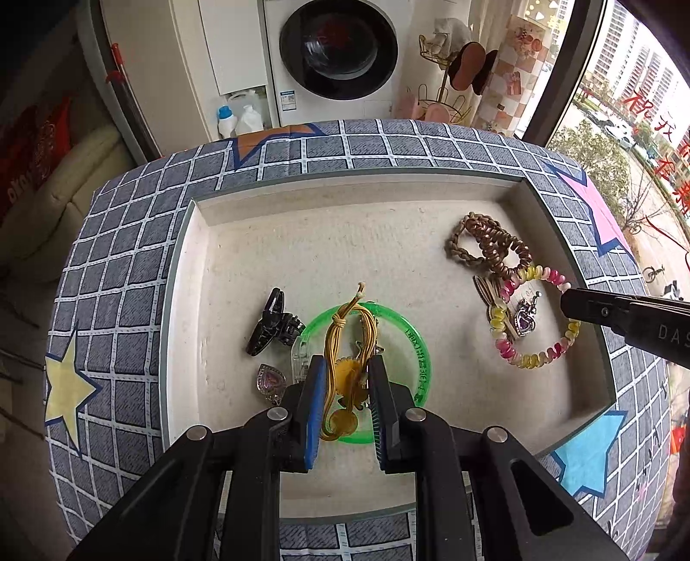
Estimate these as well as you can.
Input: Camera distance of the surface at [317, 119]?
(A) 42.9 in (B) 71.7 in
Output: A
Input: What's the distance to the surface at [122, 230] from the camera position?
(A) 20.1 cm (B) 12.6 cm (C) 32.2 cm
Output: A
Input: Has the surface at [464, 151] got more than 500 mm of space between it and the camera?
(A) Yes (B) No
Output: B
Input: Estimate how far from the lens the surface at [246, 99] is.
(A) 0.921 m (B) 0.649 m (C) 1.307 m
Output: A
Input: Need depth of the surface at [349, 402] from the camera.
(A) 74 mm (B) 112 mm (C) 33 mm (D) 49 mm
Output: B
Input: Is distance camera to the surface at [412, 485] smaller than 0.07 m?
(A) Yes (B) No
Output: B
